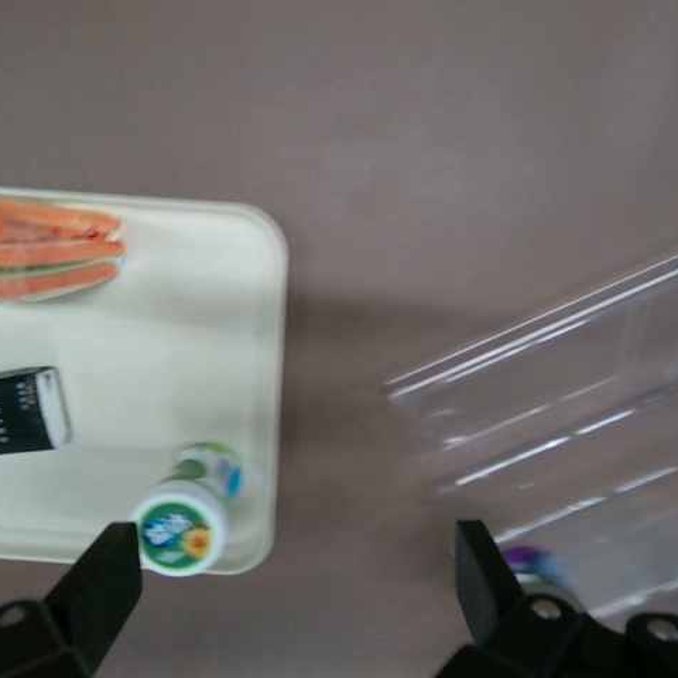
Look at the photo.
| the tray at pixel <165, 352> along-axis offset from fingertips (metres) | 0.231 |
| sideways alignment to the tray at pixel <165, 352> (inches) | left by 4.4 |
